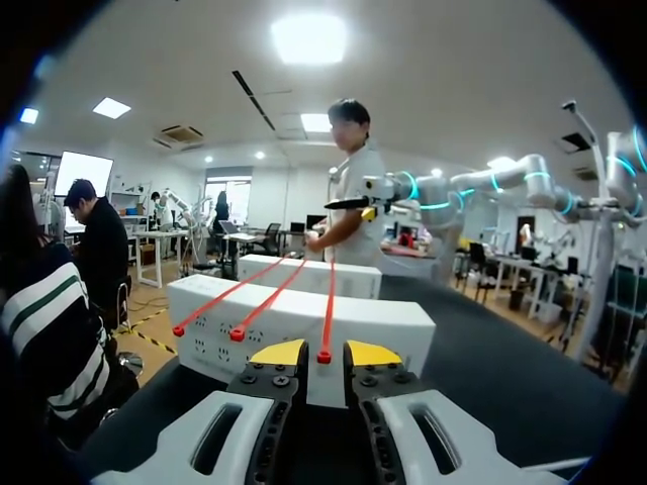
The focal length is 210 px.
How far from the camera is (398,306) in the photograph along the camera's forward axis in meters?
0.206

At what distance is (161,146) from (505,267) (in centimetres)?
797.1

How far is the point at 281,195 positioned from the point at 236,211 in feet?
4.051

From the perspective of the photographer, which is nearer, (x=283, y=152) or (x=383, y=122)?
(x=383, y=122)

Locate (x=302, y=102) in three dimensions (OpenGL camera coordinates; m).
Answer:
(-0.338, 1.957, -2.349)

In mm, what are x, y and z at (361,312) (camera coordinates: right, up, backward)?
(30, -57, -185)

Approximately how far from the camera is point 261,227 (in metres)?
4.914

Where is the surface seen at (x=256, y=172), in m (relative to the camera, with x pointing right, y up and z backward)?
(-1.730, 1.863, -4.719)

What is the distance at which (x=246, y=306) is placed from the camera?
0.175 meters

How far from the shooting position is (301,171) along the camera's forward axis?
4662mm

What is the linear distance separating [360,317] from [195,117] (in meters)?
3.728

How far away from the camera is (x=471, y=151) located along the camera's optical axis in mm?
2961

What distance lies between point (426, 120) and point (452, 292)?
110.83 inches

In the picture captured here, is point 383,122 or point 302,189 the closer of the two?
point 383,122

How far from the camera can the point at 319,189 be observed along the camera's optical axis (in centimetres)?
471.1

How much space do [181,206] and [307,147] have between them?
2.678 metres

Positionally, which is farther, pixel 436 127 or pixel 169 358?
pixel 436 127

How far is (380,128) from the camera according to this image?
293.3 centimetres

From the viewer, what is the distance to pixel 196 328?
18.4 cm

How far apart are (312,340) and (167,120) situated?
396.4 centimetres

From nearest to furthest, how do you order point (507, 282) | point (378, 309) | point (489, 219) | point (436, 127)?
point (378, 309), point (436, 127), point (507, 282), point (489, 219)

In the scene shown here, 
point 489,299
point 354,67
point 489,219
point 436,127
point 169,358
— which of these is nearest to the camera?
point 169,358

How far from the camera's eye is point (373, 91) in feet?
6.492
